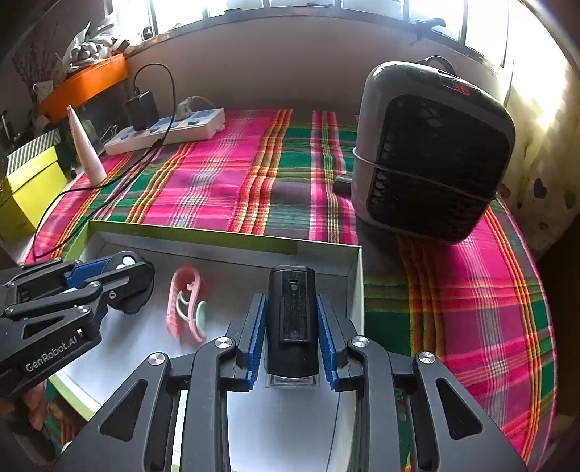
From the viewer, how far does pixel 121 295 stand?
10.8 cm

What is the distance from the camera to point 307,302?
10.9cm

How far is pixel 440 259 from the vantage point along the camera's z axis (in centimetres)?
15.9

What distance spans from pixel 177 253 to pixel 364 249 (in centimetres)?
14.7

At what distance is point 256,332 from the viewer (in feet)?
0.287

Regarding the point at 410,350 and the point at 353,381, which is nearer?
the point at 353,381

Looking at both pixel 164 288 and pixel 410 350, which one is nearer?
pixel 410 350

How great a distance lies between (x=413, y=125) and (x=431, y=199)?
54 mm

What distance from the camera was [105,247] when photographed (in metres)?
0.172

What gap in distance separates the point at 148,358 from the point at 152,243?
11.9cm

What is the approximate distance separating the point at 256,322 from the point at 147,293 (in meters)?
0.098

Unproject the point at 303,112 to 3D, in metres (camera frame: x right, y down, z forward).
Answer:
(0.028, -0.234, 0.347)

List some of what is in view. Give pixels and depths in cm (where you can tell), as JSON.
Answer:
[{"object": "pink clip", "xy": [186, 308], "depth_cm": 12.7}, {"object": "yellow box", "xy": [29, 185]}]

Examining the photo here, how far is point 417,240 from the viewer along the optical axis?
0.169 metres

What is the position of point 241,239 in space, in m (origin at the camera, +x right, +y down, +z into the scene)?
(-0.029, -0.002, 0.136)

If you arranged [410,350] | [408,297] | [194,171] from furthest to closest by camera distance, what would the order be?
[194,171], [408,297], [410,350]

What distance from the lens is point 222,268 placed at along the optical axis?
157 mm

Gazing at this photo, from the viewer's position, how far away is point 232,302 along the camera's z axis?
0.142m
